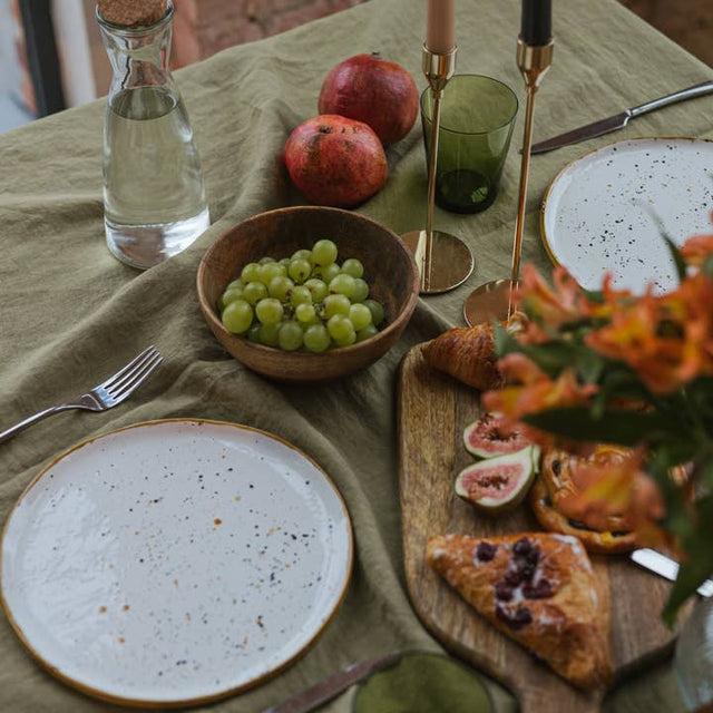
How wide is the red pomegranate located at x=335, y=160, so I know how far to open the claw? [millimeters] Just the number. 85
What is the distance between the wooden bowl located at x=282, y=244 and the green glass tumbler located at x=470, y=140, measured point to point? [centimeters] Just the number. 18.0
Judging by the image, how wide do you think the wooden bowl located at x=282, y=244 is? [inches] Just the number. 6.4
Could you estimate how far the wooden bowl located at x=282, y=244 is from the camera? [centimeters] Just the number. 116.9
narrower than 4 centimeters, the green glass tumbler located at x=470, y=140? no
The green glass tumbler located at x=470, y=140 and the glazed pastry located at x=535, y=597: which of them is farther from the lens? green glass tumbler
